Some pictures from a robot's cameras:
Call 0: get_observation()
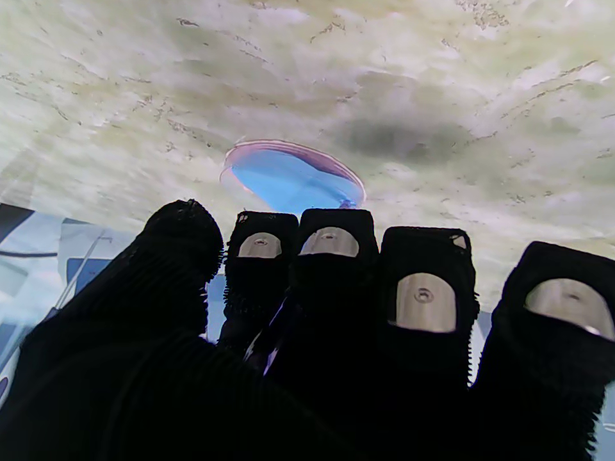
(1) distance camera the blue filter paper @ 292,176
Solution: about 20 cm
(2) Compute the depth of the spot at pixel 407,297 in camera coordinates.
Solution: about 8 cm
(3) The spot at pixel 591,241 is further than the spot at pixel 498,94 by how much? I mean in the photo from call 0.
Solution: about 6 cm
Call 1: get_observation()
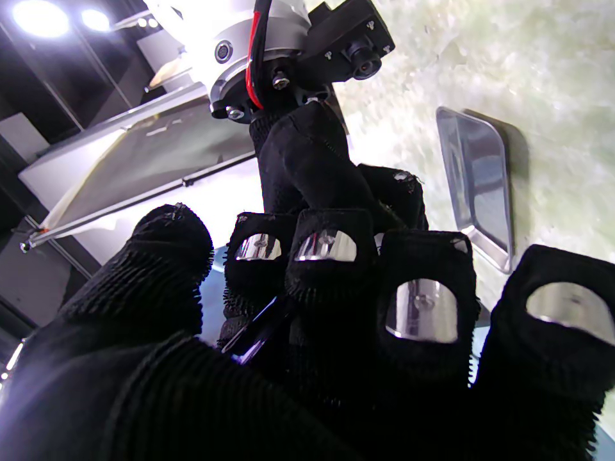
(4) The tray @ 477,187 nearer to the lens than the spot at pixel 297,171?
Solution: no
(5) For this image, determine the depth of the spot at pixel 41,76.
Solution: about 390 cm
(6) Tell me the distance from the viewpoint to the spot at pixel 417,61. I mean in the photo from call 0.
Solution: about 11 cm
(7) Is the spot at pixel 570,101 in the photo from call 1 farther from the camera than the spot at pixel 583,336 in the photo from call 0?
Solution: yes
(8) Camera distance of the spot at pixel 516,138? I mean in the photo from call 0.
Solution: about 13 cm
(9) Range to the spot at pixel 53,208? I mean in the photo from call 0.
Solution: about 39 cm
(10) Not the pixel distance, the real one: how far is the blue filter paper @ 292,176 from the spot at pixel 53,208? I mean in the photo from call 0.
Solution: about 32 cm
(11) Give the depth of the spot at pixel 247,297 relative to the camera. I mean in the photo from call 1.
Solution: about 12 cm
